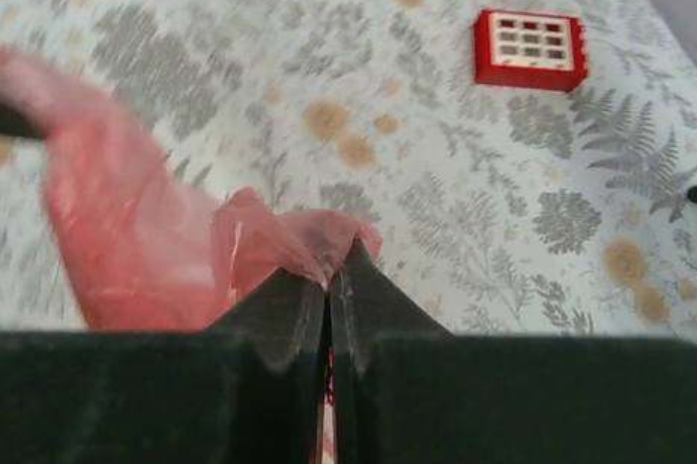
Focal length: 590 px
Would the test x < width / 2 evaluate to true for the small red box at (523, 50)? No.
If the camera pans left, will the small red box at (523, 50) drift toward the middle of the frame? No.
